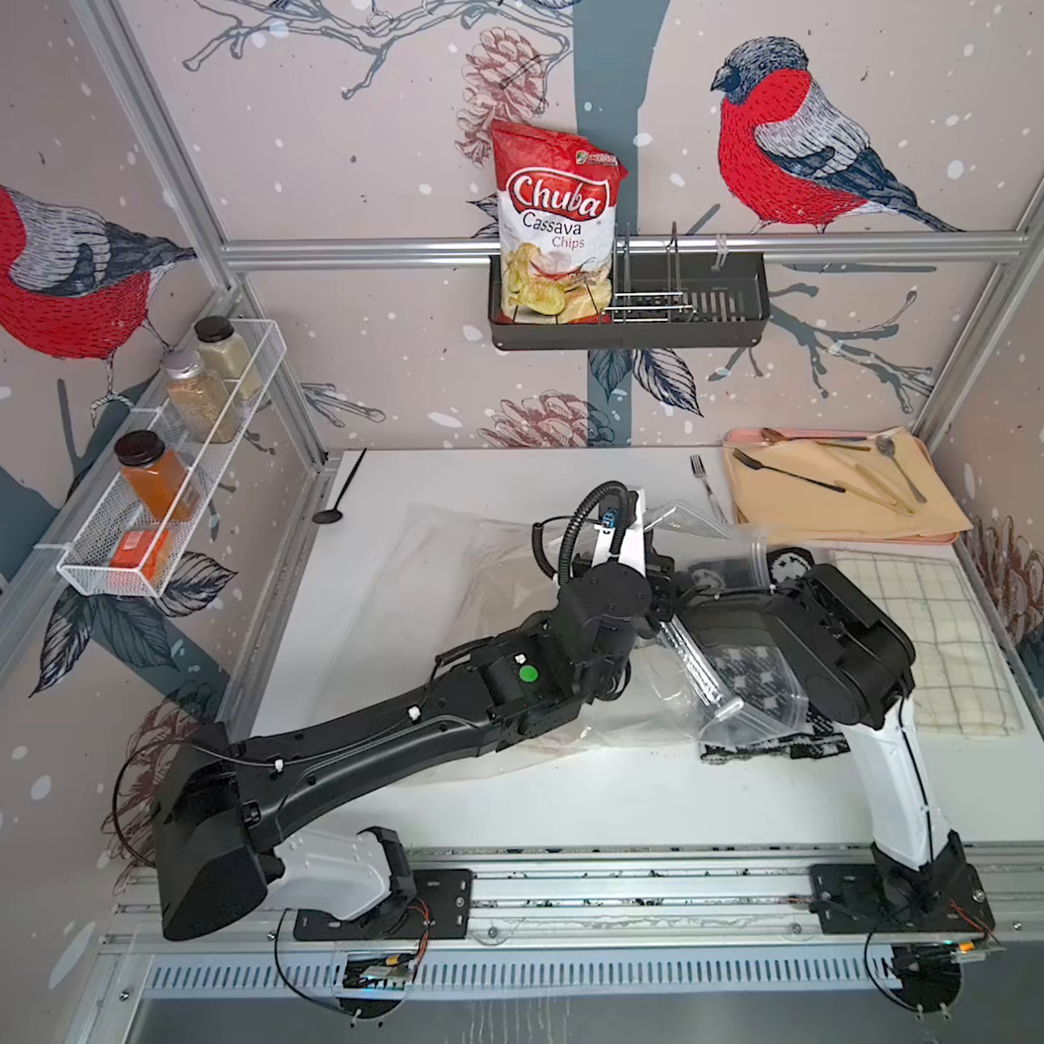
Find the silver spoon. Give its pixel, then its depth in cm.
(885, 445), 121.9 cm
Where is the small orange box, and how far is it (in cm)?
(135, 549), 68.2 cm
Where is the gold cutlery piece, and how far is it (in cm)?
(890, 498), 115.1 cm
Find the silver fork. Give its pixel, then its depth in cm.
(698, 468), 121.2 cm
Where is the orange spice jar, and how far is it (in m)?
(150, 465), 0.667 m
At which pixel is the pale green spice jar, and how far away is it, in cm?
(220, 349), 81.8 cm
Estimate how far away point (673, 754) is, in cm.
86.4
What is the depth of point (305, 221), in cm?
94.6
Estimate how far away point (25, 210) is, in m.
0.654
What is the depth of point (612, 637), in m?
0.501
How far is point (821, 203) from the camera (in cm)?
94.0
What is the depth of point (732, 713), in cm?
65.7
